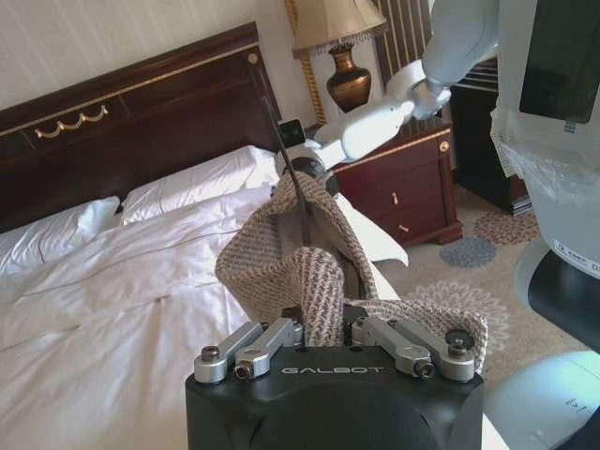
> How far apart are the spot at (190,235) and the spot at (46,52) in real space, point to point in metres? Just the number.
1.25
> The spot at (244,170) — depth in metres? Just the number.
1.60
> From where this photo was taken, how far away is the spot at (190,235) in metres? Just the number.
1.17
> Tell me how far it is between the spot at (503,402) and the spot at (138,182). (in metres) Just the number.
1.82
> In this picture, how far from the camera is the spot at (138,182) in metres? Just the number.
1.92
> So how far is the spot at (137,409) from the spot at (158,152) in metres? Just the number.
1.44
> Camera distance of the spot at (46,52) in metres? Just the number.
1.65
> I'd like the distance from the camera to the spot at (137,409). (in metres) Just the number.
0.71
